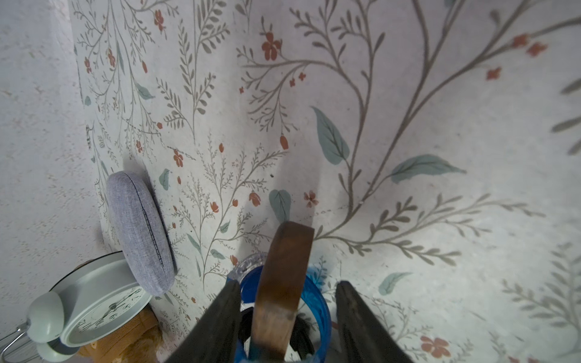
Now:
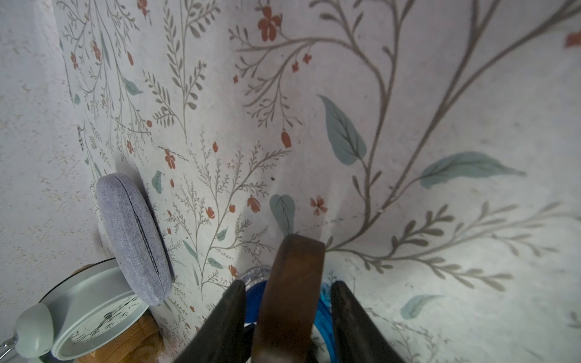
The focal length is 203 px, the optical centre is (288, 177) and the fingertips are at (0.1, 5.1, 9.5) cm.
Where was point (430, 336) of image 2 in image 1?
[402, 308]
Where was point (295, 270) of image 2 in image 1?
[289, 246]
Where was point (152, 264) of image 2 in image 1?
[157, 256]
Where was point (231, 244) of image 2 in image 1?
[233, 235]
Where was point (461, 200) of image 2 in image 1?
[422, 192]
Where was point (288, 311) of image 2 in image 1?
[283, 276]
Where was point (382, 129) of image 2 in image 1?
[361, 136]
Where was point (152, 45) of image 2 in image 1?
[167, 56]
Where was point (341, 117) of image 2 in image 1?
[329, 125]
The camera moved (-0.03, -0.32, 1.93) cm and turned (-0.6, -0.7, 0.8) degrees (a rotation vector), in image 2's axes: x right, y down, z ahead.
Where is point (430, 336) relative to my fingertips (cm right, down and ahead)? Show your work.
Same point in image 1: (402, 308)
Lens distortion: small
Corrected for the turn = (402, 308) rotated by (0.6, 0.7, -0.8) degrees = (406, 304)
Disparity in y = 304 - 336 = -32 px
Pixels from centre = 304 - 177 = 127 px
Depth = (focal length · move down - pixels from centre · move ahead) / disparity = (203 · (-0.32) - 127 · 1.93) / (-32) = (-64.96 - 245.11) / (-32) = -310.07 / (-32) = 9.7 cm
Right of the camera ≈ 6.8 cm
Down from the camera ≈ 7.1 cm
From the fingertips = (right, down, depth) - fingertips = (6.8, 7.1, 9.7) - (0.1, 5.1, 9.5) = (6.7, 2.0, 0.2) cm
Is that point where the fingertips would close? no
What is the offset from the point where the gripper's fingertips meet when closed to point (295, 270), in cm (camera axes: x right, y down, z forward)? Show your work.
Same point in image 1: (289, 246)
Lens distortion: small
Corrected for the turn = (289, 246) rotated by (0.6, 0.7, -0.8) degrees = (292, 244)
Disparity in y = 244 - 270 = -26 px
Pixels from centre = 244 - 177 = 67 px
Depth = (focal length · move down - pixels from centre · move ahead) / disparity = (203 · (-0.32) - 67 · 1.93) / (-26) = (-64.96 - 129.31) / (-26) = -194.27 / (-26) = 7.5 cm
Right of the camera ≈ 0.3 cm
Down from the camera ≈ 3.2 cm
From the fingertips = (right, down, depth) - fingertips = (0.3, 3.2, 7.5) - (0.1, 5.1, 9.5) = (0.2, -1.9, -2.0) cm
Is that point where the fingertips would close? no
